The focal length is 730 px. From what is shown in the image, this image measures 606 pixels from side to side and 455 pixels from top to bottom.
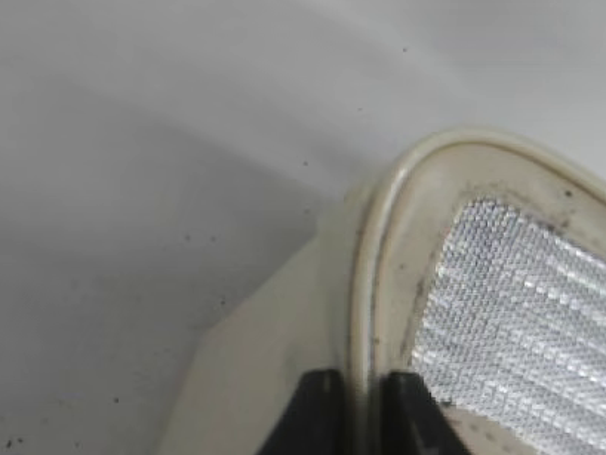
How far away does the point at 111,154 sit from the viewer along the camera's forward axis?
0.262m

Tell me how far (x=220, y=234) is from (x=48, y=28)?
0.097 metres

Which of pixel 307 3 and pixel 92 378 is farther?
pixel 307 3

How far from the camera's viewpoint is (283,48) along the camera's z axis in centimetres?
30.1

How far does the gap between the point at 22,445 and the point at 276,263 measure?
10.0 cm

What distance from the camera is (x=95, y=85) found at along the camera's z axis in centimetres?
26.9

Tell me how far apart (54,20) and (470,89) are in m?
0.173

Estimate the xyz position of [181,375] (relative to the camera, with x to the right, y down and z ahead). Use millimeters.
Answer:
(-40, 49, 245)

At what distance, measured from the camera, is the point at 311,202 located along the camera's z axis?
28.1 centimetres

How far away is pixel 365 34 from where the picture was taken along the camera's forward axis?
0.316m

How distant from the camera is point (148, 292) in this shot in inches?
9.86

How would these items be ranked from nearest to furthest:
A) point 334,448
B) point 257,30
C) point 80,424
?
1. point 334,448
2. point 80,424
3. point 257,30

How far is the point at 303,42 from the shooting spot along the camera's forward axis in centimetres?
30.5

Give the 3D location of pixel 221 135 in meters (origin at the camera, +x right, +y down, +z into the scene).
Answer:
(-0.031, -0.035, 0.278)

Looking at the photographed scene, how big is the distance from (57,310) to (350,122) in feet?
0.441

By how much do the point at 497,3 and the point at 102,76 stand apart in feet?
0.623

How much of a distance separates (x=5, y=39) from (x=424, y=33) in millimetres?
172

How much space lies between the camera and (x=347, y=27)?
0.315 meters

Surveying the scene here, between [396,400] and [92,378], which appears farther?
[92,378]

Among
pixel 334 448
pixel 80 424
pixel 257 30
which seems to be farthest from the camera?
pixel 257 30

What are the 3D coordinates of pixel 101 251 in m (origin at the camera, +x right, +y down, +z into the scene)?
(-0.067, 0.008, 0.249)

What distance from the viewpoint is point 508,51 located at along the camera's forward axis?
33.8 centimetres
